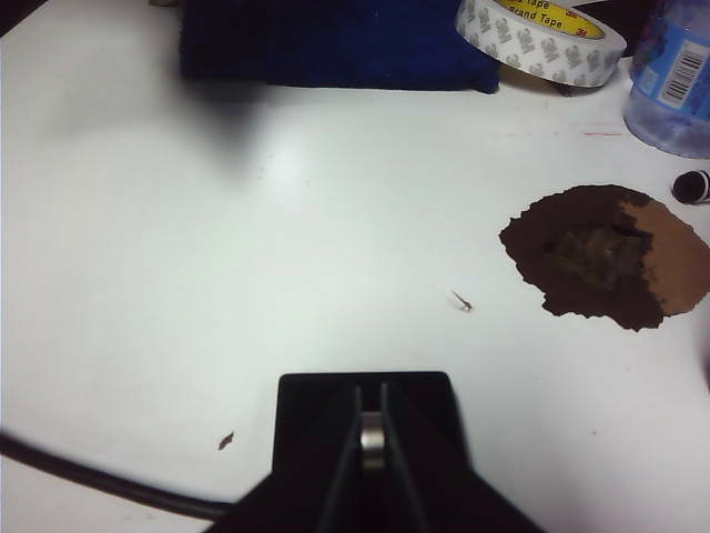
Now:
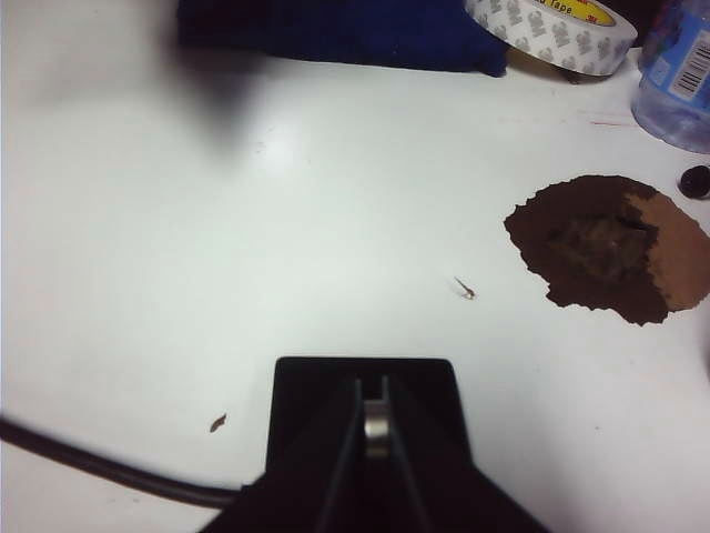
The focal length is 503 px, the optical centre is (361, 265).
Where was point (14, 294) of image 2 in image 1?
[72, 389]
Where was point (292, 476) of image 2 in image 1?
on the gripper
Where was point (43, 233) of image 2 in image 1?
[93, 335]
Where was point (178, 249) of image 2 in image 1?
[203, 344]
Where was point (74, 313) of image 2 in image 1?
[121, 404]
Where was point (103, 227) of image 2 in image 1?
[142, 327]
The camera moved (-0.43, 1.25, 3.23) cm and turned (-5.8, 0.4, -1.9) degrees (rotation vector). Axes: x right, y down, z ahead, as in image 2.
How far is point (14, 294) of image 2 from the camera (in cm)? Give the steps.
Same point in image 1: (72, 389)
Lens distortion: small
With the camera's turn undone = (72, 389) rotated by (5.8, -0.4, 1.9) degrees = (70, 327)
Shift in x = 70 - 14 = 56 px
Pixels from centre = 70 - 361 = -291 px
Depth = (focal length · move right - pixels from centre · move ahead) / shift = (503 · (-0.43) - (-291) · 3.23) / 56 = (-216.29 - (-939.93)) / 56 = 723.64 / 56 = 12.9 cm
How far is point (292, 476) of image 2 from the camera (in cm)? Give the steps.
Same point in image 1: it moves with the camera, so can't triangulate
Depth ≈ 6.4 cm
